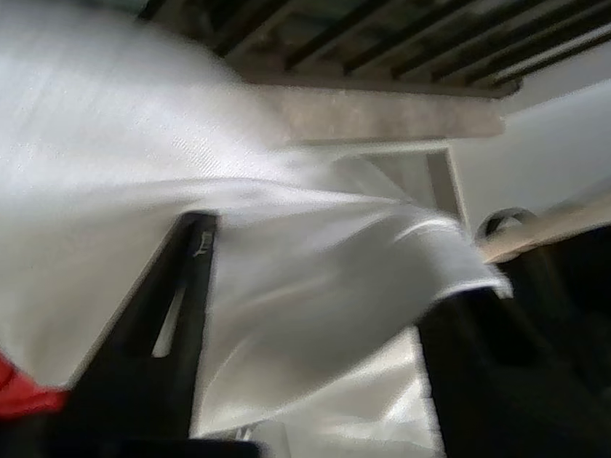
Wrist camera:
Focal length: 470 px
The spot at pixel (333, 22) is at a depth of 68.5 cm.
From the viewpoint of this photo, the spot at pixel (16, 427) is 42.4 cm away.
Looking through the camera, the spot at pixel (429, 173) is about 153.7 cm away.
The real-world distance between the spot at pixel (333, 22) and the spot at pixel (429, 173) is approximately 92.8 cm.
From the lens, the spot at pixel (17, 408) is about 41.7 cm away.
